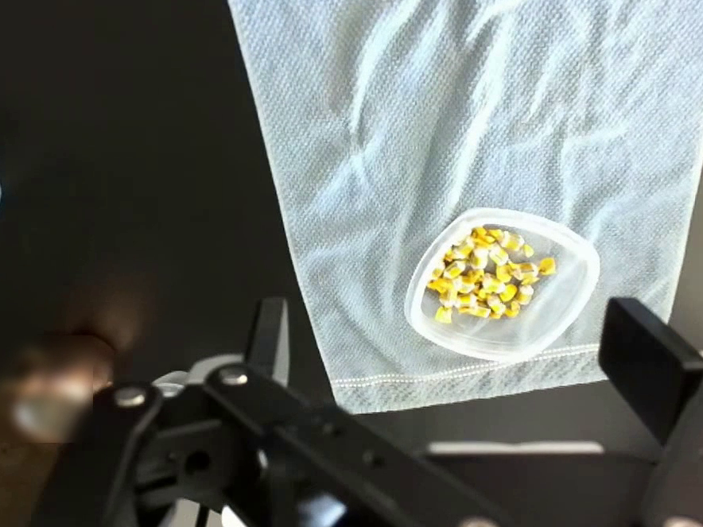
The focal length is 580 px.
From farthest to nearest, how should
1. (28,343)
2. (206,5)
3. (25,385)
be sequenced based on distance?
(28,343), (25,385), (206,5)

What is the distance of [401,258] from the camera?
2.080 ft

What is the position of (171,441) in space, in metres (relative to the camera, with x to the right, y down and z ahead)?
(-0.034, 0.034, 0.109)

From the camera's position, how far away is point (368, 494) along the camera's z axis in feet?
0.256

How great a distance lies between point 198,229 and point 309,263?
0.405 ft

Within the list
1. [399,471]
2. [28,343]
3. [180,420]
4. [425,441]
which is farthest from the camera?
[425,441]

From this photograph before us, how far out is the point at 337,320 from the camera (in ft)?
2.241

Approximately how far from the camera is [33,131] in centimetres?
54.7

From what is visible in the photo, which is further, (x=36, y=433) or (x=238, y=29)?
(x=36, y=433)

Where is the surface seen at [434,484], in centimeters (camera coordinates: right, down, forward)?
(1.1, 2.9, 7.7)

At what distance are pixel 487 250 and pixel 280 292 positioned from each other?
0.762 ft

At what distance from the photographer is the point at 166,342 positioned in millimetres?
703

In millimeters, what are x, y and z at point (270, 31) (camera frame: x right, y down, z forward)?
(-69, -198, 498)

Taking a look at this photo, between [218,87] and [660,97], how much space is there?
15.88 inches

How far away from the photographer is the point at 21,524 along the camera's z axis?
225.8cm

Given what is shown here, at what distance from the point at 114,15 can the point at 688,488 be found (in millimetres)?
535

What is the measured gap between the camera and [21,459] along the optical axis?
6.679 ft

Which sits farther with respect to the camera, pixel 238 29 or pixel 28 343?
pixel 28 343

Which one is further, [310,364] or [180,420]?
[310,364]

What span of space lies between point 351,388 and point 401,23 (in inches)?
17.51

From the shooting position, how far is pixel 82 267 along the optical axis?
0.638 meters

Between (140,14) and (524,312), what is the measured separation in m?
0.497

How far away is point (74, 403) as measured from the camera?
2.073ft
